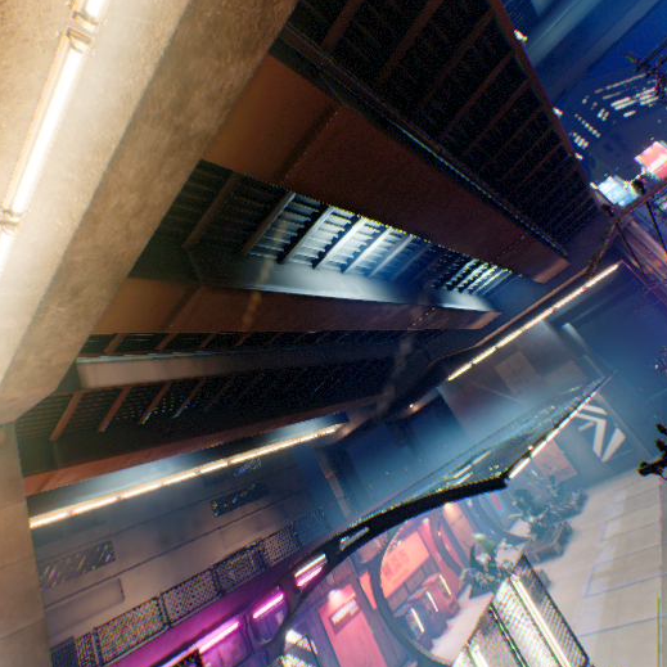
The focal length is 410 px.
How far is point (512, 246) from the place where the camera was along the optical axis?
19048 millimetres

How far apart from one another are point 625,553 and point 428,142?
71.0 feet

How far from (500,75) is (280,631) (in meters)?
20.4

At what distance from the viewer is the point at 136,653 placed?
15191mm

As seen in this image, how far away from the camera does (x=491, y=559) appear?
22.8m

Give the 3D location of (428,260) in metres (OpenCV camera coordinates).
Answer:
(4.54, -3.58, 19.57)

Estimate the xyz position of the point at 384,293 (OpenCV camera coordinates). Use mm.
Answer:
(2224, -1803, 17841)

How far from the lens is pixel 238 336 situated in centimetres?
1745

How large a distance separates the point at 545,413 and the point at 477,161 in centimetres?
1536

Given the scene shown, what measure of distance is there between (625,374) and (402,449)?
47531 mm

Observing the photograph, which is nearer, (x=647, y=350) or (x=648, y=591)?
(x=648, y=591)

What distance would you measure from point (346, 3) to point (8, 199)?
667cm

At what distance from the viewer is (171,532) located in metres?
38.4

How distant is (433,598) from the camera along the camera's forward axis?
80.9 feet

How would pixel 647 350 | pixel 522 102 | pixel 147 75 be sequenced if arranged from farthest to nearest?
pixel 647 350 > pixel 522 102 > pixel 147 75

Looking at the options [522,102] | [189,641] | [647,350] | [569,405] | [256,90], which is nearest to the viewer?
[256,90]

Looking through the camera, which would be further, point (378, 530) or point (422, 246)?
point (422, 246)

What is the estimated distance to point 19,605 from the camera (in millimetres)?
10635

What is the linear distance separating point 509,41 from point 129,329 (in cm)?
1225

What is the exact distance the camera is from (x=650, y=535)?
826 inches

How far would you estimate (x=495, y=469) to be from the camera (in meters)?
40.8

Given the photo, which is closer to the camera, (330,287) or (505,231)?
(330,287)

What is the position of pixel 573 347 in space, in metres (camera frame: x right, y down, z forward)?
(23.76, 1.21, 41.43)
